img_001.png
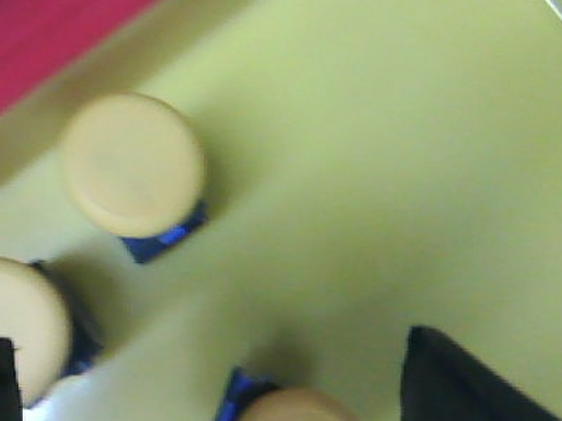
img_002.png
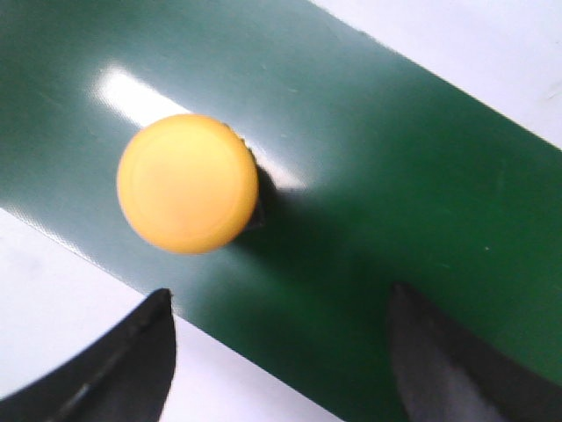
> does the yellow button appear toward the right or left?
left
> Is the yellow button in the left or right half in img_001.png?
left
